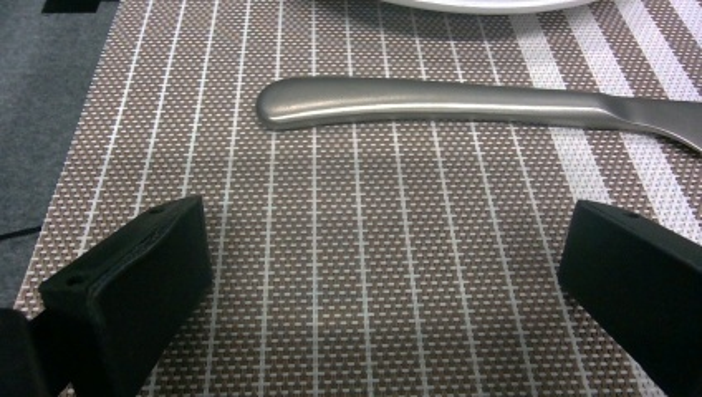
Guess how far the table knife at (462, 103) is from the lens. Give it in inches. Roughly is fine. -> 5
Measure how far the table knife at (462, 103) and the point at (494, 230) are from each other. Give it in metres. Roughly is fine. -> 0.04
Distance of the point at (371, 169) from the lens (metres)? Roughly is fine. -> 0.11
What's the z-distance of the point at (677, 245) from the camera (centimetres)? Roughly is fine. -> 6
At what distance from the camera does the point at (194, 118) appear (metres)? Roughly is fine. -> 0.12
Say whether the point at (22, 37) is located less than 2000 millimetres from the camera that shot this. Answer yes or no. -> yes
